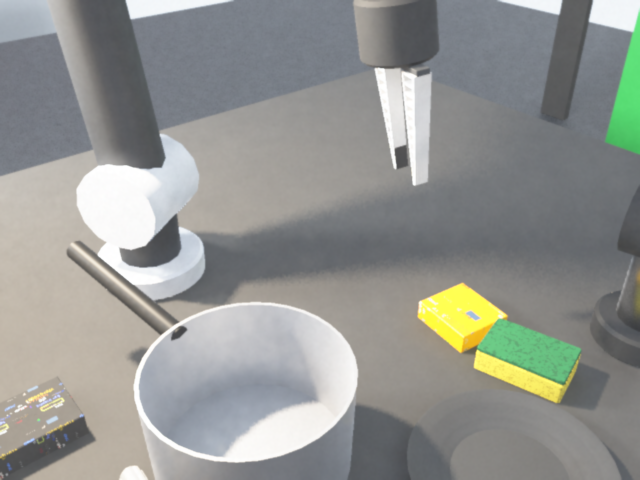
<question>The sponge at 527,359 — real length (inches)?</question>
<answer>4.0</answer>
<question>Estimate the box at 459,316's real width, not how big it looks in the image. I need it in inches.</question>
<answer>3.1</answer>
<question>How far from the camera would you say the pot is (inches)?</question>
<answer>29.1</answer>
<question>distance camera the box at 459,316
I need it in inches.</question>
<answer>31.9</answer>
